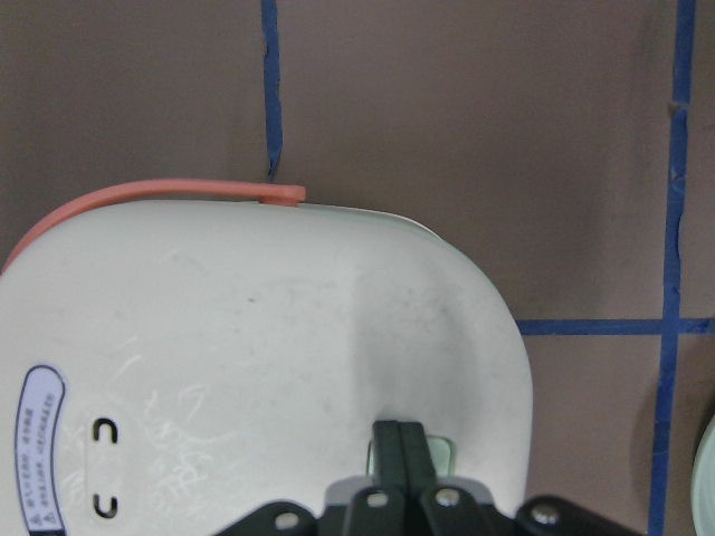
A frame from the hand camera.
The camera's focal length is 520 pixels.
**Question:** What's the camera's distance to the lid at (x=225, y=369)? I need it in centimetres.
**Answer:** 15.3 centimeters

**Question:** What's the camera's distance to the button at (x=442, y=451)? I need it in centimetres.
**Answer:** 15.3 centimeters

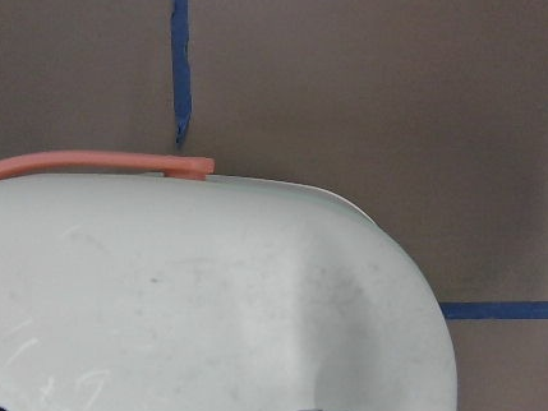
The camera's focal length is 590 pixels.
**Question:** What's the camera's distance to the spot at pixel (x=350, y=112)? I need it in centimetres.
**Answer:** 33.3 centimeters

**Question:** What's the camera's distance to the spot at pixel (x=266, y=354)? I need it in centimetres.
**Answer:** 15.9 centimeters

